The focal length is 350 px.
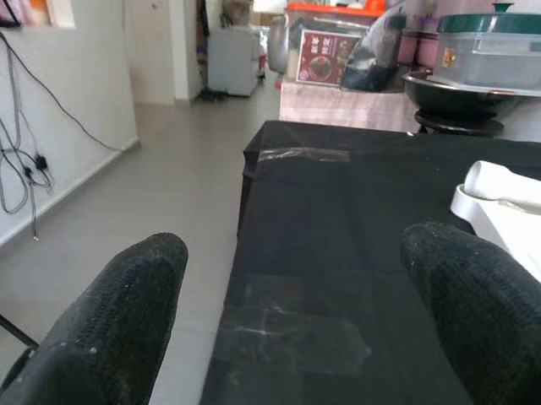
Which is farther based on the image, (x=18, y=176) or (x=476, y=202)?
(x=18, y=176)

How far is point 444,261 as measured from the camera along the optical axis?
80mm

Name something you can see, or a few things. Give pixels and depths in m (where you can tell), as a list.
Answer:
- low pink-covered bench (355,105): 1.316 m
- red-and-white printed package (325,68): 1.283 m
- lidded clear storage box (492,52)
- black pan (452,94): 0.987 m

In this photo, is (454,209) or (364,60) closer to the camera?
(454,209)

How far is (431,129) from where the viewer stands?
1097 millimetres

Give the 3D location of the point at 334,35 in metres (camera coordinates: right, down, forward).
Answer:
(0.229, -0.608, 1.224)

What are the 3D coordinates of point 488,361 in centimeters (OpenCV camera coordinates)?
(4.2, 3.0, 6.7)

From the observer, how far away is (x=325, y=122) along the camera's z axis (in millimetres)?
1357

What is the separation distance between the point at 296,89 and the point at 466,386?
51.95 inches

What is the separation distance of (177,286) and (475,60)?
112.6cm

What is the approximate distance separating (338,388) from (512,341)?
237mm

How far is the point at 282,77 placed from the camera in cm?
141.0

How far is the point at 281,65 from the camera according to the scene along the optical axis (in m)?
1.456

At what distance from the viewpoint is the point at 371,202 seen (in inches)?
21.50

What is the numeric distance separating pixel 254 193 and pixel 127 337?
0.472 m

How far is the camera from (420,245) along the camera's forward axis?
89 mm

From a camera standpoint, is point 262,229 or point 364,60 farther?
point 364,60

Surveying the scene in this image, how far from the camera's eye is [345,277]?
388 millimetres
